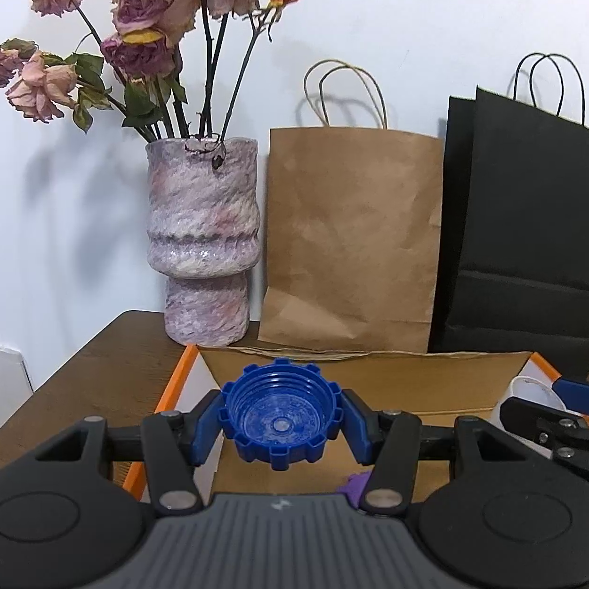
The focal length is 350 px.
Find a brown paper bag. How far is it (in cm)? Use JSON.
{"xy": [353, 205], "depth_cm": 37.3}
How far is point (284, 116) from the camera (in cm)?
39.9
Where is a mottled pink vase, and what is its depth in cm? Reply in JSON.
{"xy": [204, 222], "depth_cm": 33.8}
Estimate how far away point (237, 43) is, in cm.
36.0
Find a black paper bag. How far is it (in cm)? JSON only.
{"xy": [536, 205], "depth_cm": 29.7}
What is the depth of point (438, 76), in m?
0.345
